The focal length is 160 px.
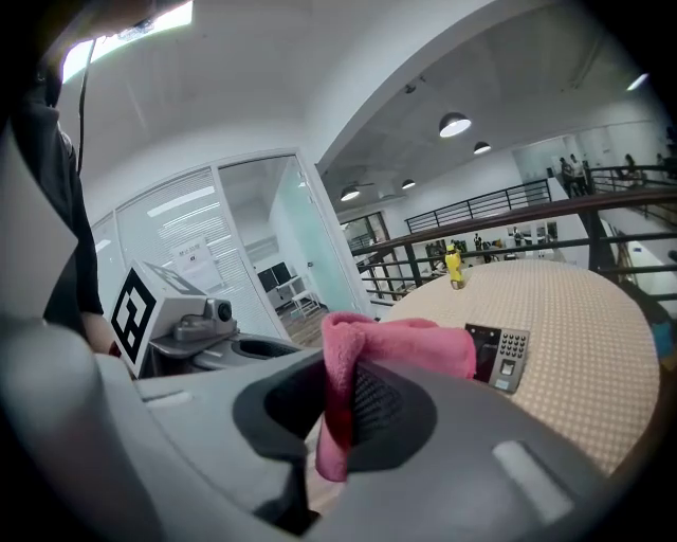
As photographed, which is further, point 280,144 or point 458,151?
point 458,151

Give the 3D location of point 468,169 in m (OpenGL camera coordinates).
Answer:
(4.738, 3.758, -4.360)

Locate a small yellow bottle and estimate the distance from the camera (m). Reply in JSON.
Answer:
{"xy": [454, 266], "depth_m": 0.664}

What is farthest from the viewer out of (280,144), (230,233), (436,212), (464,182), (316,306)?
(436,212)

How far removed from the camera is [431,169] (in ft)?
17.038

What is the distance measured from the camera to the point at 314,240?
2.304m

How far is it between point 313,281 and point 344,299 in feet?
3.186

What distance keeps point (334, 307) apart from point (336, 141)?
95.06 inches

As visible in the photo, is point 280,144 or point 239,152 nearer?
point 239,152

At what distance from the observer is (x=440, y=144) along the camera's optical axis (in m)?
4.171

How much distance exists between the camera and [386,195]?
16.127 feet

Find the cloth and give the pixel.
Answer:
[395,343]

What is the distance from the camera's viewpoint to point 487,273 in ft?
2.151

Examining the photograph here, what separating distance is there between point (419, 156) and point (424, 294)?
6.698 m

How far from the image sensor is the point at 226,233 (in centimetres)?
134.3

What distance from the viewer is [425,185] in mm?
5977

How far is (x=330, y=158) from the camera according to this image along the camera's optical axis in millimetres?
1814

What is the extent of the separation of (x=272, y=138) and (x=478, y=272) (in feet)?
7.959

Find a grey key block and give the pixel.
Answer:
[501, 358]

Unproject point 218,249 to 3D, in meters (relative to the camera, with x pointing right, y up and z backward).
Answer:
(-1.147, 0.212, -1.299)
